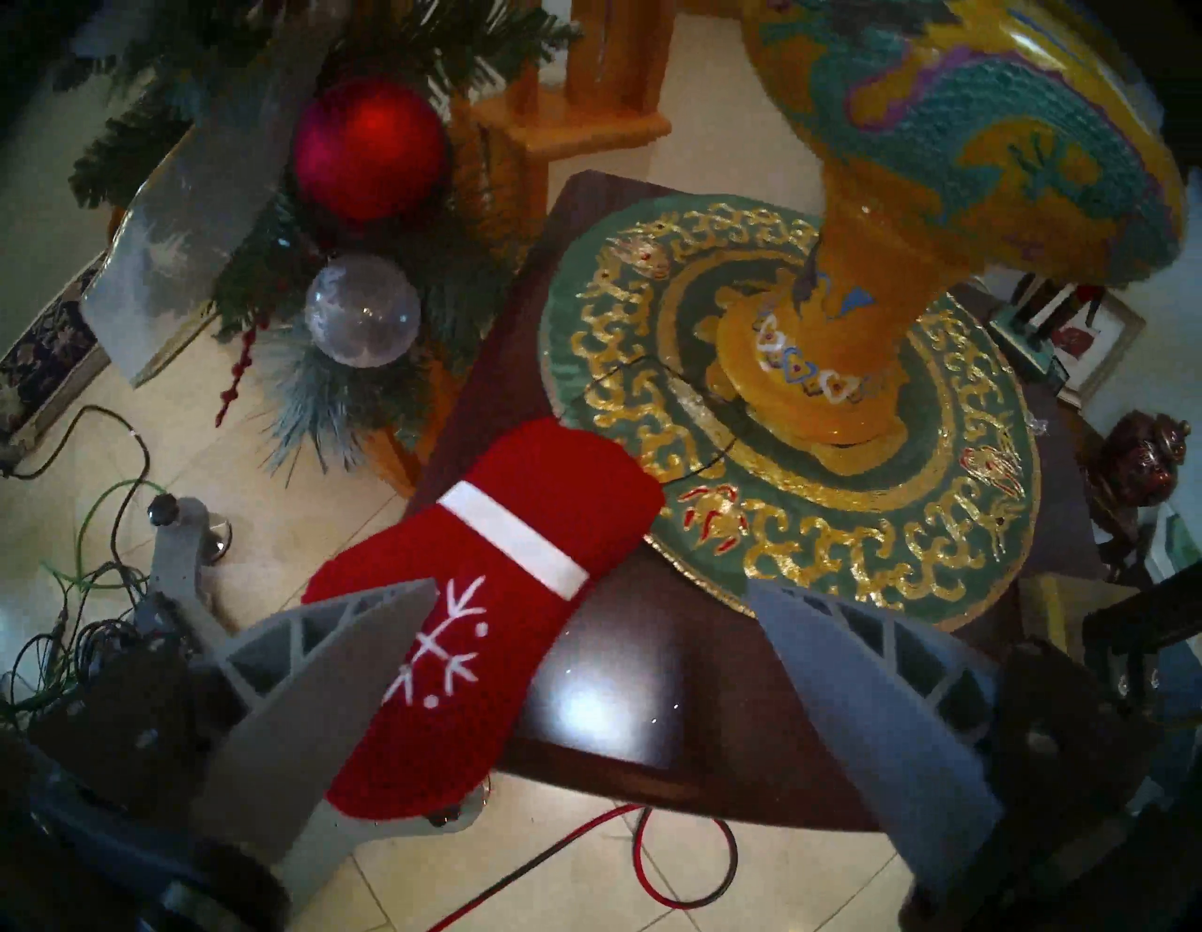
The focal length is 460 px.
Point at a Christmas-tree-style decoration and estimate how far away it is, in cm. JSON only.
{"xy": [386, 186], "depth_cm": 19.0}
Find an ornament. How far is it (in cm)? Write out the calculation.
Pixel: (360, 308)
Edges: (306, 302), (420, 320)
Apparent span = √((420 − 306)² + (320 − 302)²) = 115 px
Physical span ≈ 7.5 cm
Distance from the camera = focal length × physical span ÷ apparent span = 460 × 7.5 ÷ 115 = 30.0 cm
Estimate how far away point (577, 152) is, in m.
0.601
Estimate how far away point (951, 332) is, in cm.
23.3
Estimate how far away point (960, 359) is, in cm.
22.3
